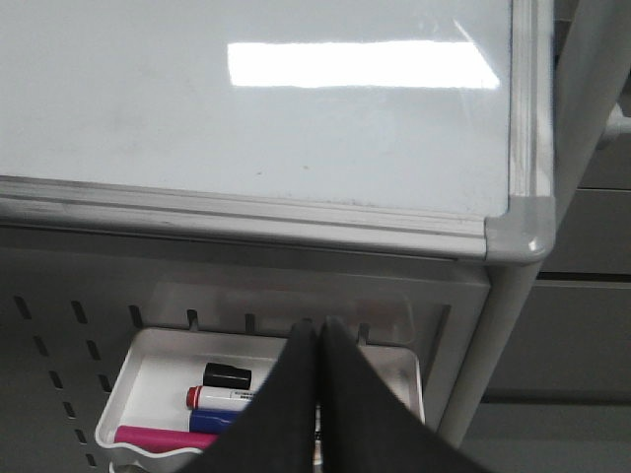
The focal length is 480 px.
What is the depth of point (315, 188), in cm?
22.8
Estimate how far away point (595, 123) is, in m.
0.220
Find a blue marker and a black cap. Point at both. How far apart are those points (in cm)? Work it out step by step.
Blue marker: pixel (212, 421), depth: about 30.9 cm
Black cap: pixel (228, 374), depth: about 33.5 cm
Gap in the image plane: about 2.2 cm
Depth gap = 33.5 - 30.9 = 2.6 cm
Straight-line distance = sqrt(gap in the image plane^2 + depth gap^2) = sqrt(2.2^2 + 2.6^2) = 3.4 cm
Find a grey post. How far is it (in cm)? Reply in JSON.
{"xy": [493, 356], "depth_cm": 32.2}
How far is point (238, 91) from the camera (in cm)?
23.7
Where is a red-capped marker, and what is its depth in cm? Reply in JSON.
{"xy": [219, 397], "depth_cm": 32.3}
